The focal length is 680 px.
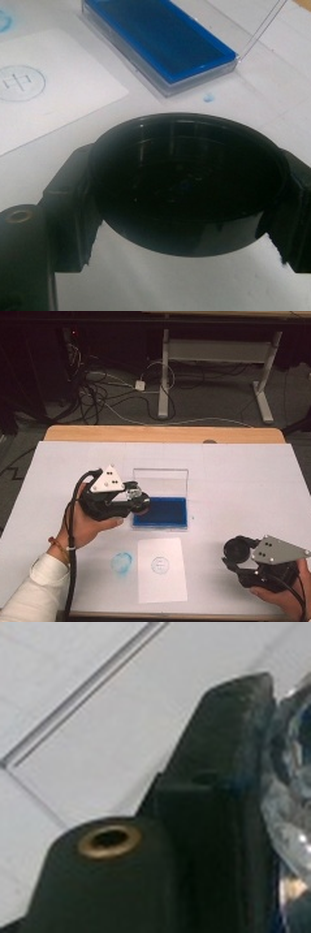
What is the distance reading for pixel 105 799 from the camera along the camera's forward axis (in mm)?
205

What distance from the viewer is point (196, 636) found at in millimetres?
205

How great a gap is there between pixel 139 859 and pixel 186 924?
0.034 ft

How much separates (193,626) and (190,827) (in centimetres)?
13.0

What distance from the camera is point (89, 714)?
0.191m

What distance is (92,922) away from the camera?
69mm

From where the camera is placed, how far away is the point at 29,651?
0.360 meters

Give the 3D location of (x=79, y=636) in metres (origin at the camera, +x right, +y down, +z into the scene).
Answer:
(-0.034, -0.069, 0.356)

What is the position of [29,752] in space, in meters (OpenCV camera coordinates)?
(-0.030, -0.006, 0.185)

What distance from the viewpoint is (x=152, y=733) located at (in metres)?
0.208

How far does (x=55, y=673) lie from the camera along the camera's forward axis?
0.345 metres

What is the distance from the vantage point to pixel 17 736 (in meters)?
0.327

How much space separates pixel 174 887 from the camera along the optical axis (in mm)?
76

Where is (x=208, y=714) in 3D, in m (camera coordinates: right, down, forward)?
(0.008, -0.009, 0.102)
